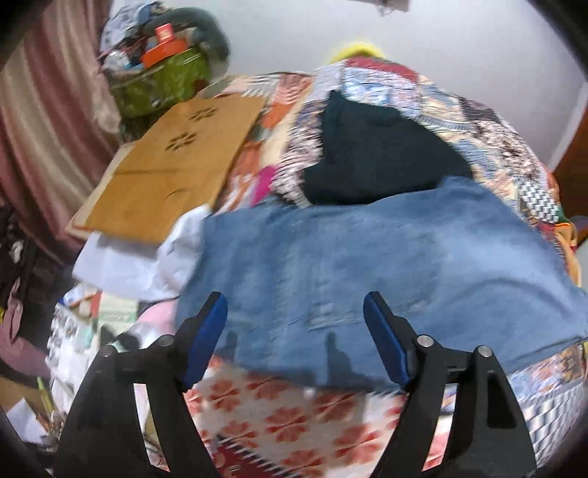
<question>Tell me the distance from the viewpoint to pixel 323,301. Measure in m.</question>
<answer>Around 0.189 m</answer>
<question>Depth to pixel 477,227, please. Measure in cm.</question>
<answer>Around 19.3 cm</answer>
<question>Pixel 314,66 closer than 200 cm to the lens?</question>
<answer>Yes</answer>
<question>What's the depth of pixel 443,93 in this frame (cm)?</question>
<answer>Around 48.1 cm</answer>
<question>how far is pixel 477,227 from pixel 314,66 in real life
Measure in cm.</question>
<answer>Around 139.4 cm</answer>
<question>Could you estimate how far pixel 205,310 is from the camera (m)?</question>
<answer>Around 0.090 m</answer>
